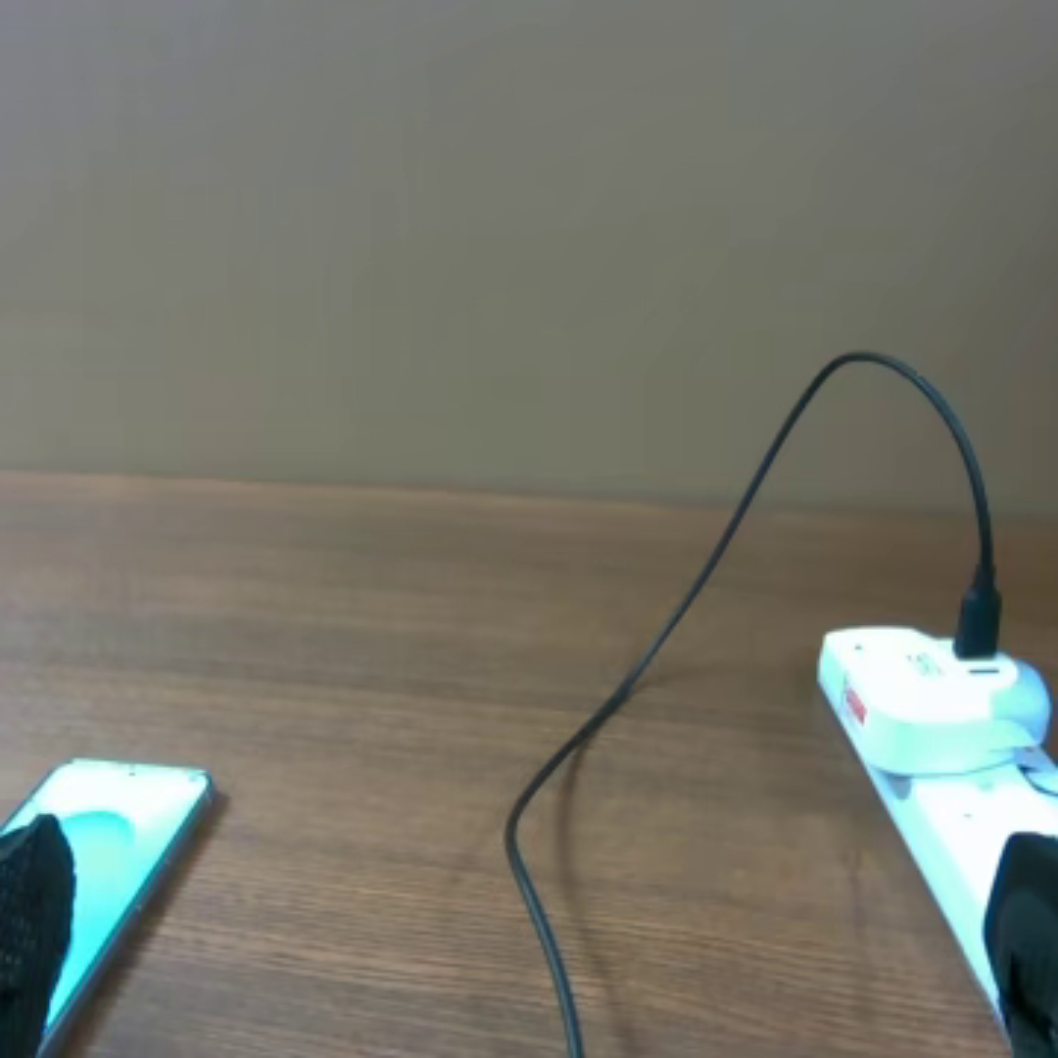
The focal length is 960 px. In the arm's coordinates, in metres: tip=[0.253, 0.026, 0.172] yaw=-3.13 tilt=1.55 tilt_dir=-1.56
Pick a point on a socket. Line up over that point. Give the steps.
Socket: pixel (983, 800)
Spot straight below the gripper: below the image
Gap right in the image ≈ 0.159 m
Gap up in the image ≈ 0.192 m
Image right, in the arm's axes = (cos(yaw), sin(yaw)) = (cos(-3.13), sin(-3.13)) = (-1.000, -0.012)
Image up, in the arm's axes = (-sin(yaw), cos(yaw)) = (0.012, -1.000)
Move = gap right × image right + gap up × image up = 0.159 × (-1.000, -0.012) + 0.192 × (0.012, -1.000) = (-0.157, -0.194) m
Target = tip + move = (0.253, 0.026) + (-0.157, -0.194) = (0.096, -0.168) m
Distance to move = √((-0.157)² + (-0.194)²) = 0.250 m
Already lined up (within 0.02 m)? 0.250 ≥ 0.02, so no
